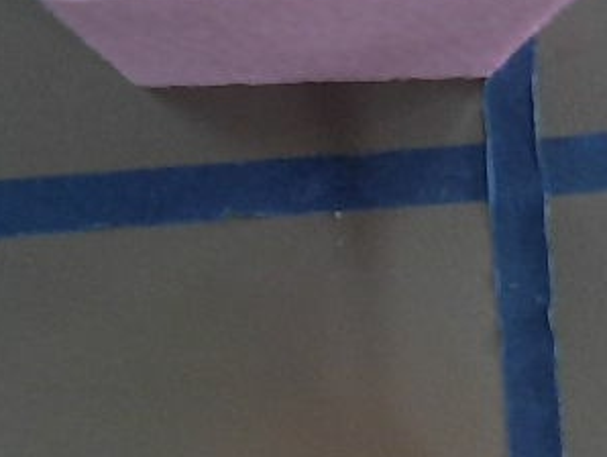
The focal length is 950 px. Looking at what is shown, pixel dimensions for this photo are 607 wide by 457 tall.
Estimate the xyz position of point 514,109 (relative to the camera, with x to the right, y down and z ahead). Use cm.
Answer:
(3.6, -2.0, 16.3)

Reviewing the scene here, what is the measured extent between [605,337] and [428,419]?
3.4 cm

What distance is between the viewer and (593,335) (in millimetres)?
162

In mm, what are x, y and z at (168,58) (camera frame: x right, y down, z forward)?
(-19, -24, 139)

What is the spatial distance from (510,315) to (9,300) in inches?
3.38

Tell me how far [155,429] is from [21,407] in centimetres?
2.3

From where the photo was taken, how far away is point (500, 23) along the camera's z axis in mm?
123

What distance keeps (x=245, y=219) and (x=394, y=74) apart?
34mm

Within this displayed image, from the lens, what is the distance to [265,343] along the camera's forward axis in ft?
0.532

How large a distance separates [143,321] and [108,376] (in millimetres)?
11

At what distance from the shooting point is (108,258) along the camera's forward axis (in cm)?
16.2

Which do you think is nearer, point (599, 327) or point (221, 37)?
point (221, 37)

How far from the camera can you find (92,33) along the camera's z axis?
12.1cm

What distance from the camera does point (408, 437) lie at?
16.2 centimetres

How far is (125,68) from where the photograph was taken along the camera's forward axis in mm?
144

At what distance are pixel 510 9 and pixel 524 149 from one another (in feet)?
0.164

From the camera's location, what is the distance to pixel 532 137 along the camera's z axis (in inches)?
6.40

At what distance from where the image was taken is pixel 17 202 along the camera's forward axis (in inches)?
6.38

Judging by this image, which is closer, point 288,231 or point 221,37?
point 221,37

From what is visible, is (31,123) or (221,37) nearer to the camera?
(221,37)

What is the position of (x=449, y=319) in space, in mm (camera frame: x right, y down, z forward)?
(25, 16, 162)
